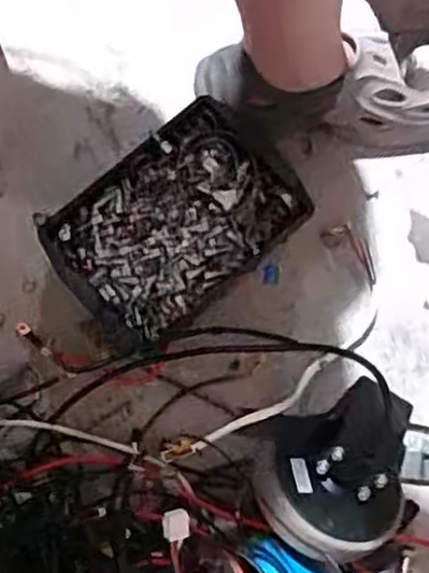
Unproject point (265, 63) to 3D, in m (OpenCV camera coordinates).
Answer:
(0.044, -0.201, 0.718)

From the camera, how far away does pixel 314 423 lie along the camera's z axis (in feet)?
2.355

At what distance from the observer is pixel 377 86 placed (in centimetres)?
81.3

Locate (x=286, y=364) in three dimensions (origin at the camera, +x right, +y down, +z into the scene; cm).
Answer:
(7.6, 8.4, 80.1)

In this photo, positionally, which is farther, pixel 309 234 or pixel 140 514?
pixel 309 234

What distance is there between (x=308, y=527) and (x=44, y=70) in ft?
1.900

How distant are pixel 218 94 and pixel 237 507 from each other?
42.7cm

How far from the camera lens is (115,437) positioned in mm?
785

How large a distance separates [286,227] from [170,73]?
241mm

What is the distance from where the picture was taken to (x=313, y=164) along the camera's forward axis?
855 mm

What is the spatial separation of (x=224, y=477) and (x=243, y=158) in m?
0.331

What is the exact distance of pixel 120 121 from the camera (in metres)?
0.872

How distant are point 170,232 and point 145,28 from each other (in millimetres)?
286

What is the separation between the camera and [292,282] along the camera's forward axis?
826 millimetres

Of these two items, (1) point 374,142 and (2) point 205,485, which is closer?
(2) point 205,485

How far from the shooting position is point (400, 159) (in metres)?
0.883

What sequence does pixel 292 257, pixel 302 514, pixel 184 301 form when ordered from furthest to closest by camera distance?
pixel 292 257 → pixel 184 301 → pixel 302 514

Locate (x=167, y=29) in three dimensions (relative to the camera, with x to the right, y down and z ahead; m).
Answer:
(-0.057, -0.297, 0.916)

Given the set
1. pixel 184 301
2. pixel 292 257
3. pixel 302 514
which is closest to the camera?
pixel 302 514

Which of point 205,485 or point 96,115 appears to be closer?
point 205,485

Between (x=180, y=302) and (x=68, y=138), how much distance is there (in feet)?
0.825

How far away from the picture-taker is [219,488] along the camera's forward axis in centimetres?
72.9

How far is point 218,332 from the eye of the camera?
784 millimetres
